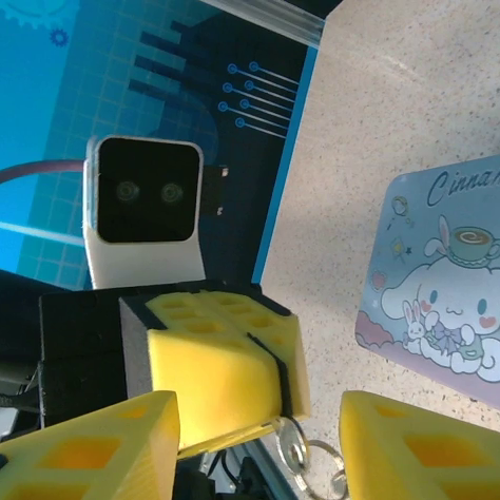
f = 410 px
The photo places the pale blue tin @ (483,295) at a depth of 21.2 cm.
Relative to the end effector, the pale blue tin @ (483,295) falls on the right.
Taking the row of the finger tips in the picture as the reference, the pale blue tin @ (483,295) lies above it.
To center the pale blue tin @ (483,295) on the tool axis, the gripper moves 11.7 cm right and 3.9 cm down.
